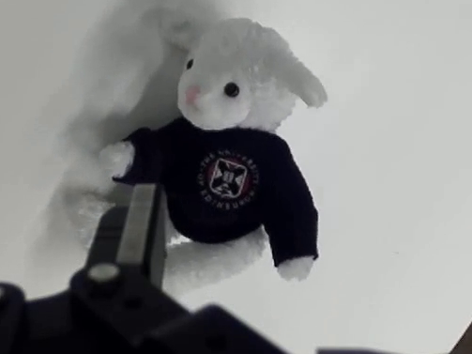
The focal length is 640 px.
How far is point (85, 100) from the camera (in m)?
0.59
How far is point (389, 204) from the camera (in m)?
0.81
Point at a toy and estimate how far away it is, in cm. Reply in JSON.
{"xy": [216, 156], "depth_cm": 58.2}
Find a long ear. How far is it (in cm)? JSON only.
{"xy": [299, 81], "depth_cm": 52.5}
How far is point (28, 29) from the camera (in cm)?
54.9
